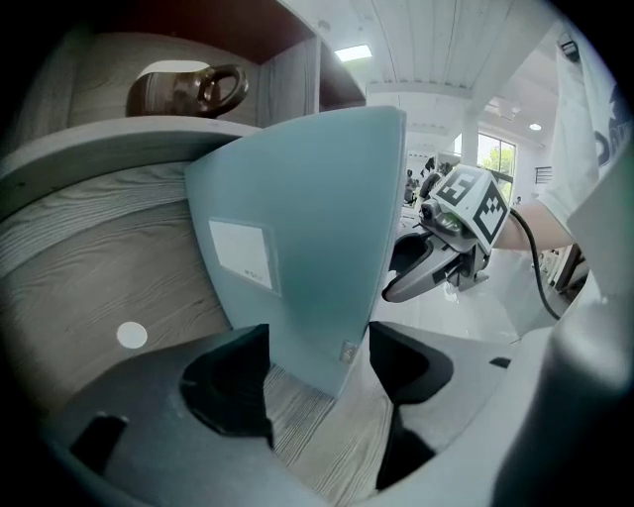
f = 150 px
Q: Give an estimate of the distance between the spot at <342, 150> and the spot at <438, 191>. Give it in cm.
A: 19.3 cm
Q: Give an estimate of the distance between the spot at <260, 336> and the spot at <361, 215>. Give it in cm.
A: 7.9 cm
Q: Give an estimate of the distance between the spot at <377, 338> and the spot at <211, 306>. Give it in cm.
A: 29.4 cm
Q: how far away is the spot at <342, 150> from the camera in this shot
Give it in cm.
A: 5.6 cm
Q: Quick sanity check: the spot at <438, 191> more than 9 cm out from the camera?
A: Yes
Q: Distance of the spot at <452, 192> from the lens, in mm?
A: 139 mm
